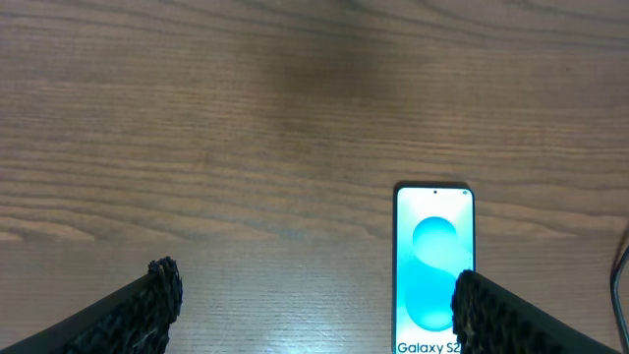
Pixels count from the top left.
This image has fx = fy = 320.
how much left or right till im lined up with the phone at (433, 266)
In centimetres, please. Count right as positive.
+10.6
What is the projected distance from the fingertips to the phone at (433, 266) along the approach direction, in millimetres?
152
